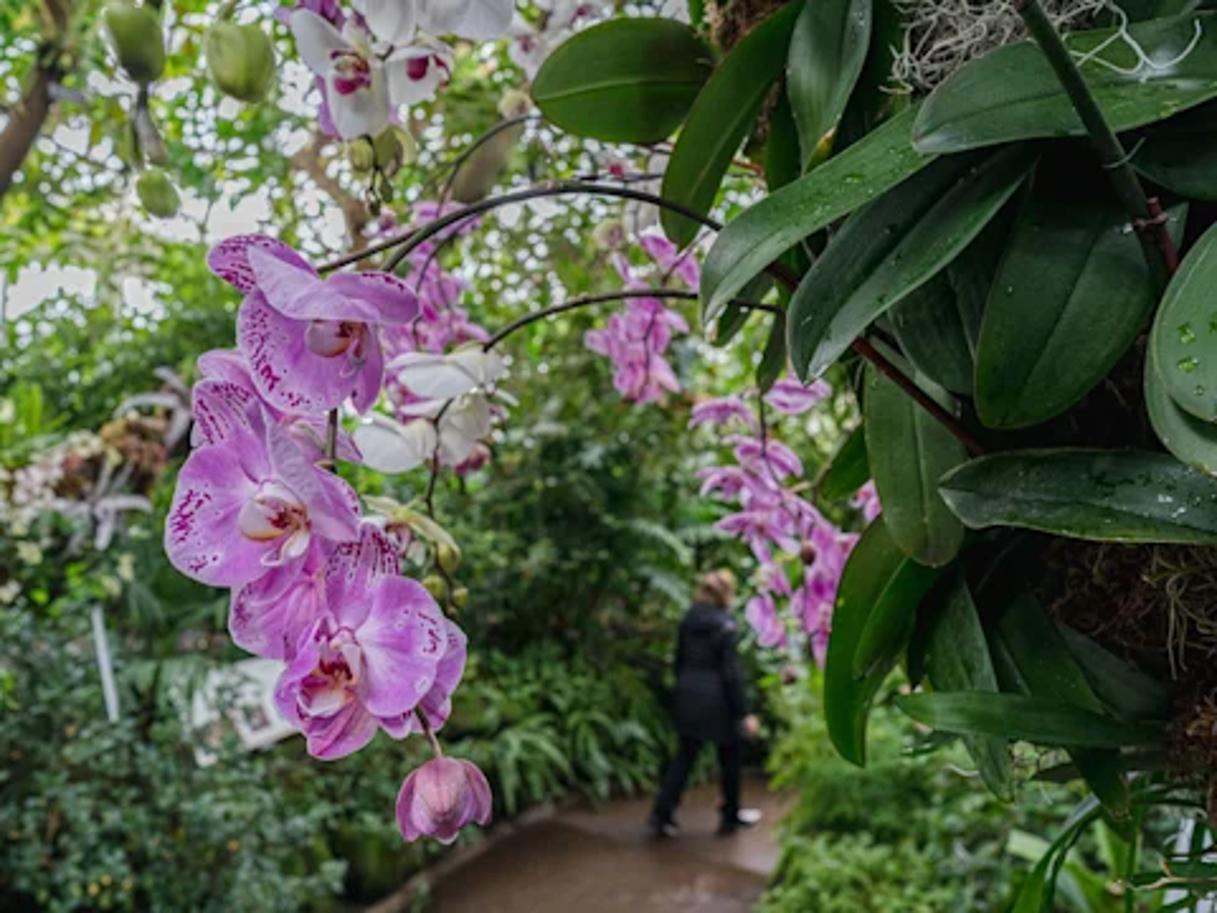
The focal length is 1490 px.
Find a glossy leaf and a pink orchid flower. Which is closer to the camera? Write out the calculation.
Glossy leaf: at (1025, 721), depth ≈ 82.3 cm
Pink orchid flower: at (363, 653), depth ≈ 71.0 cm
Compare the depths: 71.0 < 82.3
Closer: pink orchid flower
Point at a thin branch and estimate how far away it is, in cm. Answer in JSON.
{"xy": [680, 211], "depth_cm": 80.2}
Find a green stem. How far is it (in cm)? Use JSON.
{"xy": [607, 300], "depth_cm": 88.1}
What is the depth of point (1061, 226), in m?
0.75
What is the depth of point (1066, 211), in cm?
75.9
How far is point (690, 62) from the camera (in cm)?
102.4
